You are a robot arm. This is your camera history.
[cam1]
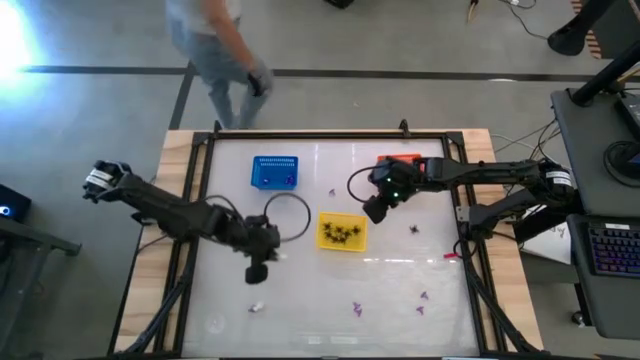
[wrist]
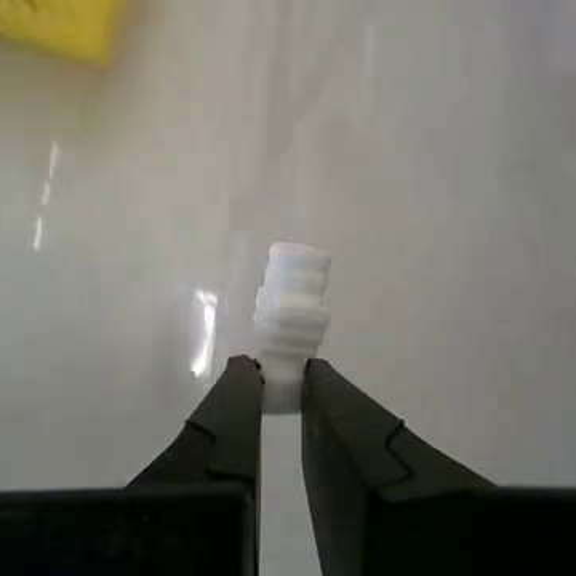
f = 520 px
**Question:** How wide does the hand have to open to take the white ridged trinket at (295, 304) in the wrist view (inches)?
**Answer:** 0.6 inches.

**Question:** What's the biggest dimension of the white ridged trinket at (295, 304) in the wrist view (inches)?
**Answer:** 1.4 inches.

